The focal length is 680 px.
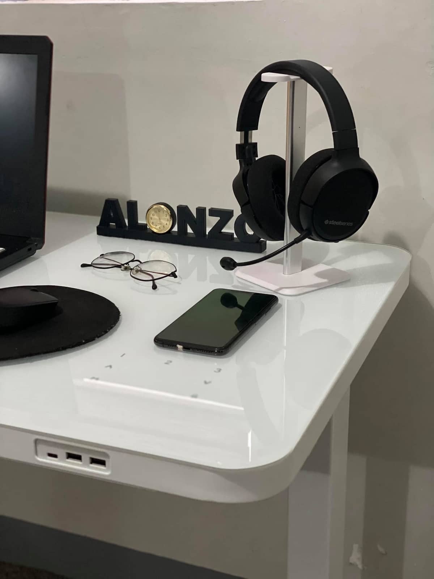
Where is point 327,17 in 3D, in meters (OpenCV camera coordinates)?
(0.18, -0.43, 1.07)

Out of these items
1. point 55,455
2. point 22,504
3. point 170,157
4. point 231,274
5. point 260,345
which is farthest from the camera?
point 22,504

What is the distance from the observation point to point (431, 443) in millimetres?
1235

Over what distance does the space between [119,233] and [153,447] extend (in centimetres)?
64

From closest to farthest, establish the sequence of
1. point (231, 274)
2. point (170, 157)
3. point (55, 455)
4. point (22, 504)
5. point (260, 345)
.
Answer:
point (55, 455), point (260, 345), point (231, 274), point (170, 157), point (22, 504)

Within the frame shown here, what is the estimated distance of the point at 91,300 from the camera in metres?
0.87

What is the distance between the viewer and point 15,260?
3.36 feet

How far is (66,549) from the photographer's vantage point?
156 cm

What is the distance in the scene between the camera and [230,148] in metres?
1.20

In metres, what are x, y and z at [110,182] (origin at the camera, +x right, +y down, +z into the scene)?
(-0.21, -0.21, 1.31)

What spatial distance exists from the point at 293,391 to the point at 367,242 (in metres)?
0.57

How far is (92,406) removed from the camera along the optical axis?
639 mm

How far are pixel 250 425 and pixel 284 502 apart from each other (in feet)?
2.67

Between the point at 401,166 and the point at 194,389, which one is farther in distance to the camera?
the point at 401,166

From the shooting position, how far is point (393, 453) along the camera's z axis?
1.27 metres

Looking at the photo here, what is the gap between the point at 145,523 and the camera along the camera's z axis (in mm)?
1476

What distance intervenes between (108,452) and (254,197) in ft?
1.51

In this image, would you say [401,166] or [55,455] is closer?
[55,455]

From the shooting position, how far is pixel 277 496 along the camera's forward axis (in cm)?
135

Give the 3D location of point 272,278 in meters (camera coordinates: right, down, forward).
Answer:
(0.08, -0.02, 0.94)

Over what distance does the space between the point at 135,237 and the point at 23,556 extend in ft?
2.95

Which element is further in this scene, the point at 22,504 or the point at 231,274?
the point at 22,504

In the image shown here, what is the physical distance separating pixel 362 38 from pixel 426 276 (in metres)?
0.40
